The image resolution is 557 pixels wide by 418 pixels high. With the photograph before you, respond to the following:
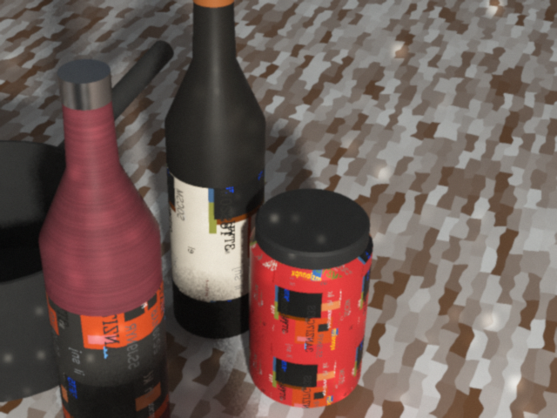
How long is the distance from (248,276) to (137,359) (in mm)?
170

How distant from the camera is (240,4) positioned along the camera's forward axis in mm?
1381

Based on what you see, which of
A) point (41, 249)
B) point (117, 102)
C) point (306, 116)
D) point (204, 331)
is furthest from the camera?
point (306, 116)

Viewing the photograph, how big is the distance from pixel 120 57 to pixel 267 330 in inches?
23.92

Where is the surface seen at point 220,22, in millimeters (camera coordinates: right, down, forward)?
(-40, -129, 695)

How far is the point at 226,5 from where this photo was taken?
69.2 centimetres

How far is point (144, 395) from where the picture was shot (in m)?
0.681

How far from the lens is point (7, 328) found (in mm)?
728

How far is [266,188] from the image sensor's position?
3.332ft

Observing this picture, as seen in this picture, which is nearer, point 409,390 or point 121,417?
point 121,417

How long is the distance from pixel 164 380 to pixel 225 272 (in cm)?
12.4

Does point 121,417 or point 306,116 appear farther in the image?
point 306,116

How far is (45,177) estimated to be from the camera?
2.869 feet

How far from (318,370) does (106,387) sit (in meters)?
0.163

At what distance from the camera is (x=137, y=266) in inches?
24.32

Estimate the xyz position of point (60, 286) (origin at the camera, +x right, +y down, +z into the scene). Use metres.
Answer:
(-0.135, 0.048, 0.622)

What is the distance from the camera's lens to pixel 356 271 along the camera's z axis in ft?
2.305
